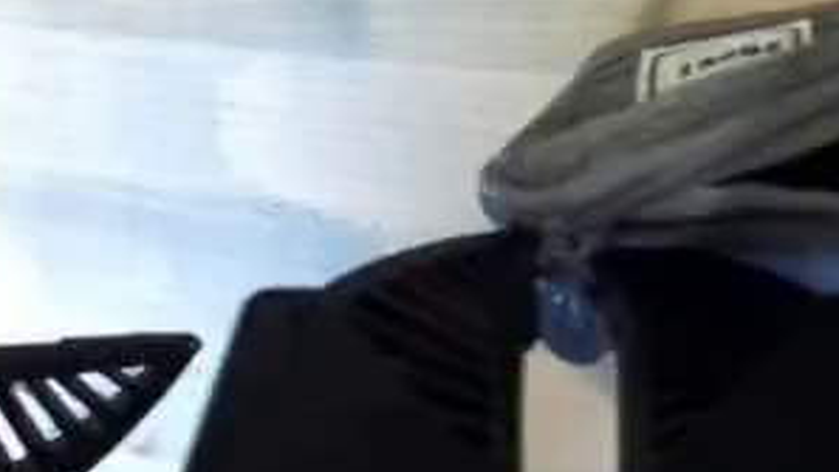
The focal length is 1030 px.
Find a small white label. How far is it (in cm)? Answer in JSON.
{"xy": [673, 63], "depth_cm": 21.9}
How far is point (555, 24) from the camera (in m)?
0.266
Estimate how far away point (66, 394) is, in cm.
21.2
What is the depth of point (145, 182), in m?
0.324
